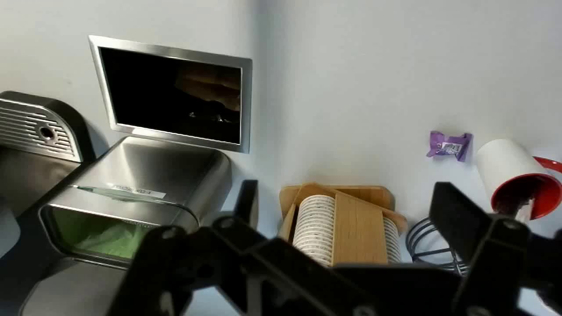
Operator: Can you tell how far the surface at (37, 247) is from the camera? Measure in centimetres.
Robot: 63.6 centimetres.
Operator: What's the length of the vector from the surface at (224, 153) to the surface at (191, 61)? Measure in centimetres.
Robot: 19.0 centimetres.
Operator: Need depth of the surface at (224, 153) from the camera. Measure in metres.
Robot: 0.640 metres.
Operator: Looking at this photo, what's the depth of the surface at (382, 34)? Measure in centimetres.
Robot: 46.4 centimetres.
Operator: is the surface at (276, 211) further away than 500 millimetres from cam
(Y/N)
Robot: Y.
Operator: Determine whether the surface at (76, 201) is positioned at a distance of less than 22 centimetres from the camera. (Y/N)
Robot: N.
